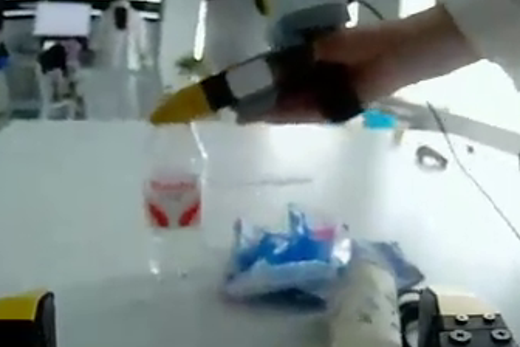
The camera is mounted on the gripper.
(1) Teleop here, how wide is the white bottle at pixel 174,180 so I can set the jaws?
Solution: Best guess: 0.047 meters.
